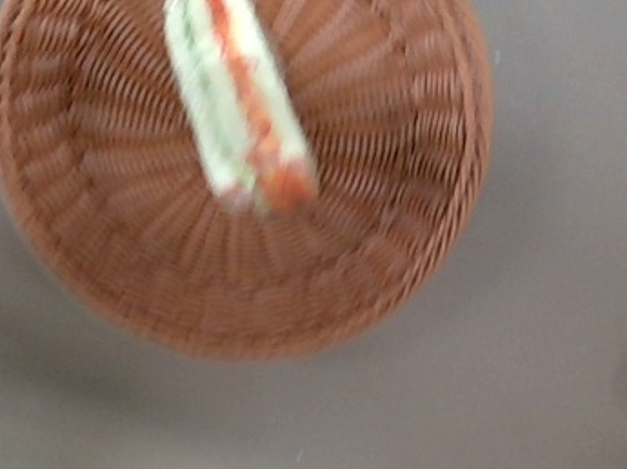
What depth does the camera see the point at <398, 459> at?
approximately 55.5 centimeters
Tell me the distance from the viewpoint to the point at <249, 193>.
approximately 34.3 centimeters
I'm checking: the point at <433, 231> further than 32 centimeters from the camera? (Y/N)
Y
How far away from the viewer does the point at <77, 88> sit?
approximately 44.4 centimeters
